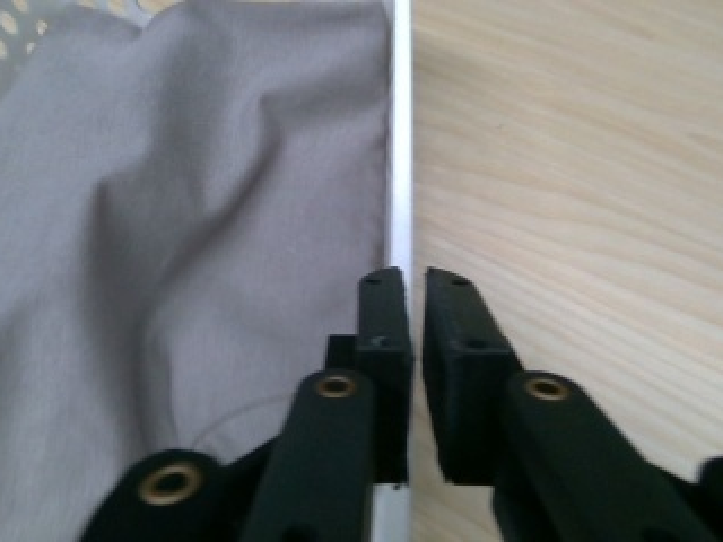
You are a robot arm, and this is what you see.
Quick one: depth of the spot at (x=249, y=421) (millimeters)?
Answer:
around 176 millimeters
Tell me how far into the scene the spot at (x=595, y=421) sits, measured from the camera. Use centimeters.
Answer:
around 6.3 centimeters
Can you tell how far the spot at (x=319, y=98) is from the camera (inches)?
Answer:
around 8.6 inches
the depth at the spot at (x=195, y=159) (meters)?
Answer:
around 0.212 meters
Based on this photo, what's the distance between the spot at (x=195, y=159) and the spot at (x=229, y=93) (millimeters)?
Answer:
around 35 millimeters
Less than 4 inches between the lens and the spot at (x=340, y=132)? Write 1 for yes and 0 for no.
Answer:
0
